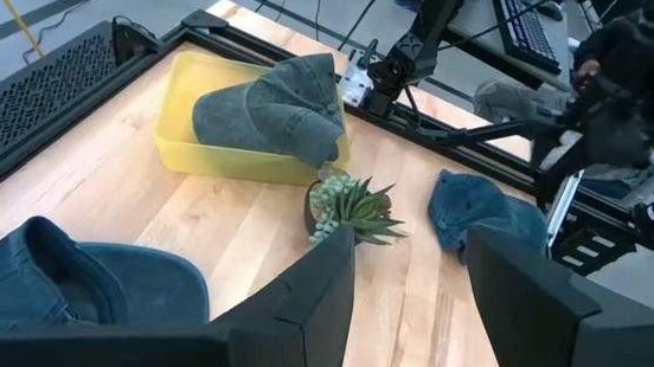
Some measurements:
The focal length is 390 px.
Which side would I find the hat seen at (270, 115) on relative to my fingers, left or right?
left
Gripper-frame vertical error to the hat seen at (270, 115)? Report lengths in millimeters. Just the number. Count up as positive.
-45
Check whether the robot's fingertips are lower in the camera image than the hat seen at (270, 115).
yes
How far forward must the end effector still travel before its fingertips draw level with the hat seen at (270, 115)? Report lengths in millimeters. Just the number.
396
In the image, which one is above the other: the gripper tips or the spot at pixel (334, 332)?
the gripper tips
